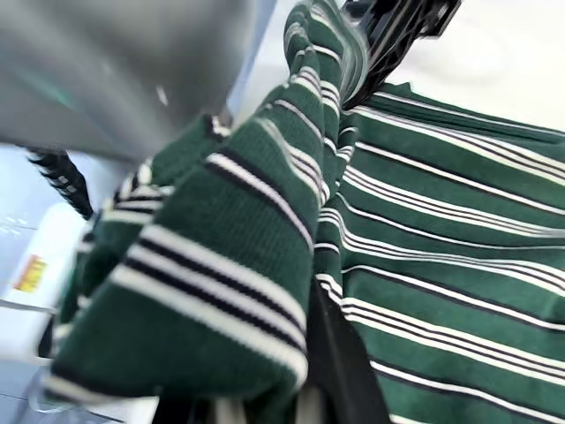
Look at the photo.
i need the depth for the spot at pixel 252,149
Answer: I'd say 6.3 cm.
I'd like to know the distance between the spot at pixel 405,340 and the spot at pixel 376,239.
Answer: Looks like 6.3 cm.
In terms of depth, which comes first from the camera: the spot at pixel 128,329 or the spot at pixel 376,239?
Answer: The spot at pixel 128,329, by the look of it.
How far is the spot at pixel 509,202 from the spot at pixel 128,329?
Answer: Just about 25.8 cm.
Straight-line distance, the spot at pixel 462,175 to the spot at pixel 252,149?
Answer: ~20.8 cm
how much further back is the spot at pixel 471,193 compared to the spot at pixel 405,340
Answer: 5.8 cm.
